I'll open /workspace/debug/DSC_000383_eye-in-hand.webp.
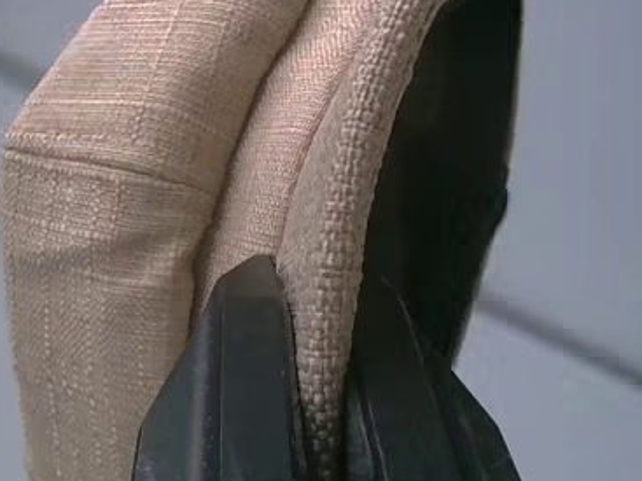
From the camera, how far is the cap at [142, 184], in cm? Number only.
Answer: 10.5
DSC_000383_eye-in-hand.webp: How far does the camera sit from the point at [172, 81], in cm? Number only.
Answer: 11.0
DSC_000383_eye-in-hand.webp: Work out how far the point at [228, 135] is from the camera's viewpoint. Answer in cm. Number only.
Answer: 11.3
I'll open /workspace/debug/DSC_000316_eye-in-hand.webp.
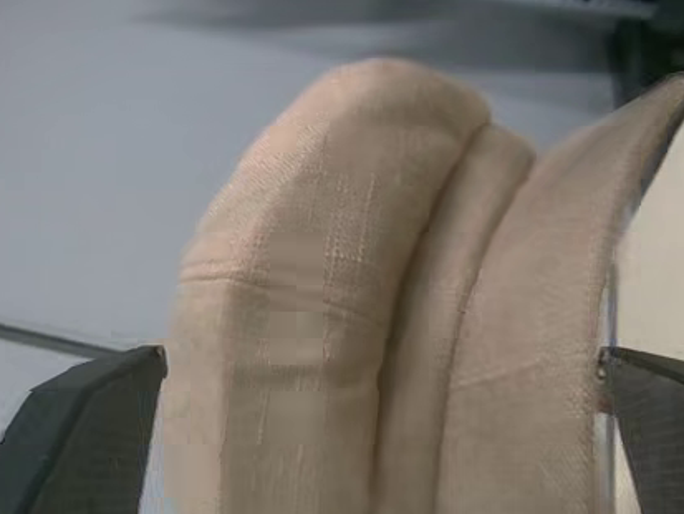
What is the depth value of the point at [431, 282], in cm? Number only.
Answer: 16.0
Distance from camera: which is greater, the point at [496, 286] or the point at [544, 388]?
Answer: point at [496, 286]
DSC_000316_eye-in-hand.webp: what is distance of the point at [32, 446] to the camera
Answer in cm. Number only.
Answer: 6.6
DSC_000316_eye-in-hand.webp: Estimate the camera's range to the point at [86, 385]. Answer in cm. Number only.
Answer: 7.6
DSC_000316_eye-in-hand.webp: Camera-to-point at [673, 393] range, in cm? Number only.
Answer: 8.5
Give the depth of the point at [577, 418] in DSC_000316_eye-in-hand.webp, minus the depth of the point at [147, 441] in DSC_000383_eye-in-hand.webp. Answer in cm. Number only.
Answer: 4.7
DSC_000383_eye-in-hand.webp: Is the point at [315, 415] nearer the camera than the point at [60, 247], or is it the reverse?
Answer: point at [315, 415]
